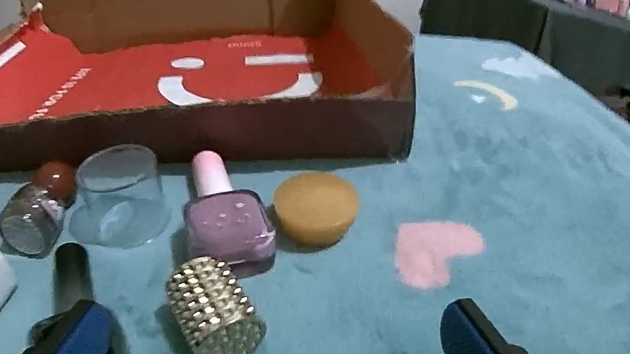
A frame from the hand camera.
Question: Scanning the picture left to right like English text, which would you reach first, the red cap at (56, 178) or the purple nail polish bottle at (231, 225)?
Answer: The red cap.

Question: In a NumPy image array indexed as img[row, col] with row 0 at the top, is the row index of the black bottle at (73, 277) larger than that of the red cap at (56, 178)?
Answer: Yes.

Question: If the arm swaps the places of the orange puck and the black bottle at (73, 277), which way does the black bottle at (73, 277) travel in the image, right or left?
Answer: Right.

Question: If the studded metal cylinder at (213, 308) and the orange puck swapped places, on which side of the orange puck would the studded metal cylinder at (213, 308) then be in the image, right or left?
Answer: Right.

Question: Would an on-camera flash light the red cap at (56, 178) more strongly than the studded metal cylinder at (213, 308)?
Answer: No.

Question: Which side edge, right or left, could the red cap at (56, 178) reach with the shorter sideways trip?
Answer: Left.

